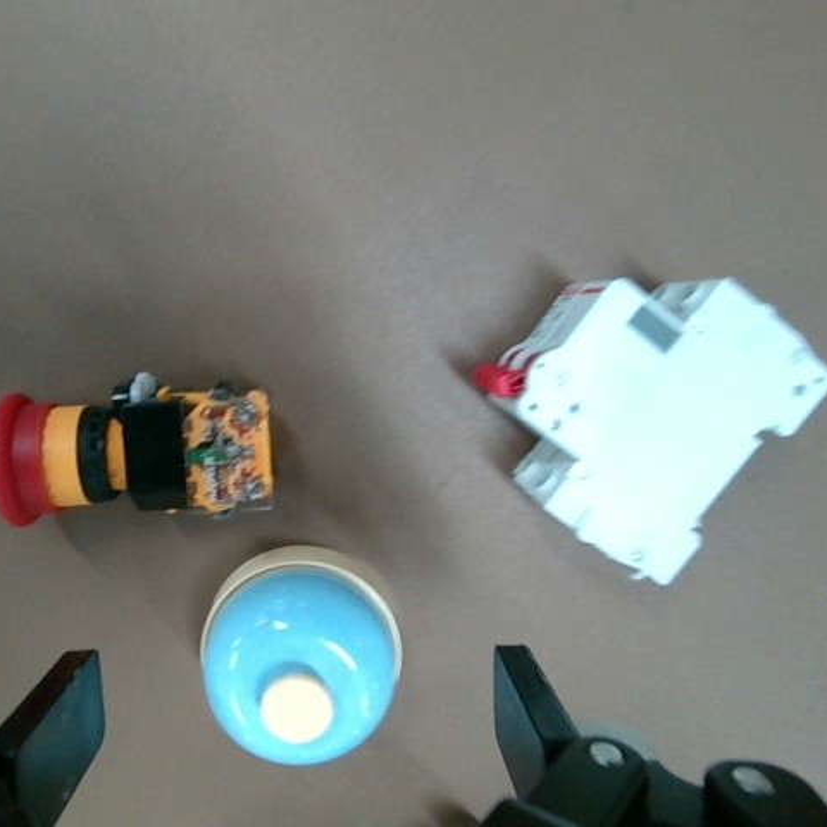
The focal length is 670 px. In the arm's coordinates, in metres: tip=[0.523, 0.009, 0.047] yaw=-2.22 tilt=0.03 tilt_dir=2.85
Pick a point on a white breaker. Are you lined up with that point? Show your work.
White breaker: pixel (650, 395)
Where the gripper would land: (302, 611)
Gap right in the picture ≈ 0.093 m
Gap up in the picture ≈ 0.062 m
Picture right, in the arm's axes = (cos(yaw), sin(yaw)) = (cos(-2.22), sin(-2.22)) = (-0.605, -0.797)
Picture up, in the arm's axes = (-sin(yaw), cos(yaw)) = (0.797, -0.605)
Move = gap right × picture right + gap up × picture up = 0.093 × (-0.605, -0.797) + 0.062 × (0.797, -0.605) = (-0.007, -0.112) m
Target = tip + move = (0.523, 0.009) + (-0.007, -0.112) = (0.516, -0.103) m
Length of the move = √((-0.007)² + (-0.112)²) = 0.112 m
Lined up (within 0.02 m)? 0.112 ≥ 0.02, so no
